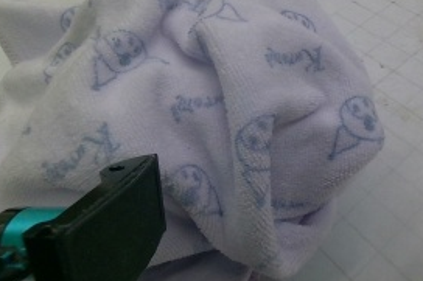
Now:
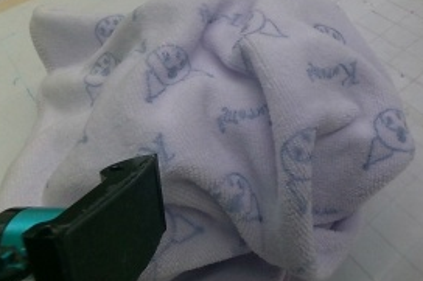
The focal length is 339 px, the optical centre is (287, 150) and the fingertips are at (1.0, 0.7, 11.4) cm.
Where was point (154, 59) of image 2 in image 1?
[103, 45]
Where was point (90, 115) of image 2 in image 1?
[36, 105]
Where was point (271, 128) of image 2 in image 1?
[226, 116]
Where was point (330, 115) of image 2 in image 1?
[290, 102]
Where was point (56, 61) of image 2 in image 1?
[20, 54]
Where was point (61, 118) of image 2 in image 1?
[19, 112]
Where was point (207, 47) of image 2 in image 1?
[166, 34]
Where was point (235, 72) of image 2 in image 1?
[194, 59]
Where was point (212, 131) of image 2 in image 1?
[164, 120]
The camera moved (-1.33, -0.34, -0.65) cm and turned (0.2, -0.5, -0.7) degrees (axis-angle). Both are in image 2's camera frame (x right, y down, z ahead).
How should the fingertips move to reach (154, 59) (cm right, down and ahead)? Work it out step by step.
Same point in image 1: (103, 45)
Lens distortion: small
Corrected for the turn = (103, 45) rotated by (-0.2, 0.5, 0.7) degrees = (108, 45)
Shift in x = 108 - 154 = -46 px
Pixels from centre = 108 - 287 = -179 px
Depth = (focal length × move right - pixels from centre × move ahead) / shift = (339 × (-1.33) - (-179) × (-0.65)) / (-46) = (-450.87 - 116.35) / (-46) = -567.22 / (-46) = 12.3 cm
Right of the camera = (x - centre x) × depth / focal length = (154 - 287) × 12.3 / 339 = -4.8 cm
Down from the camera = (y - centre y) × depth / focal length = (59 - 150) × 12.3 / 339 = -3.3 cm
From the fingertips = (right, down, depth) - fingertips = (-4.8, -3.3, 12.3) - (1.0, 0.7, 11.4) = (-5.8, -4.0, 0.9) cm
Between the fingers? no
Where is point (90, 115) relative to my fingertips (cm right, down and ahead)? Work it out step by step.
Same point in image 1: (36, 105)
Lens distortion: small
Corrected for the turn = (36, 105) rotated by (-0.2, 0.5, 0.7) degrees = (41, 103)
Shift in x = 41 - 90 = -49 px
Pixels from centre = 41 - 287 = -246 px
Depth = (focal length × move right - pixels from centre × move ahead) / shift = (339 × (-1.33) - (-246) × (-0.65)) / (-49) = (-450.87 - 159.9) / (-49) = -610.77 / (-49) = 12.5 cm
Right of the camera = (x - centre x) × depth / focal length = (90 - 287) × 12.5 / 339 = -7.3 cm
Down from the camera = (y - centre y) × depth / focal length = (115 - 150) × 12.5 / 339 = -1.3 cm
From the fingertips = (right, down, depth) - fingertips = (-7.3, -1.3, 12.5) - (1.0, 0.7, 11.4) = (-8.3, -2.0, 1.1) cm
Between the fingers? no
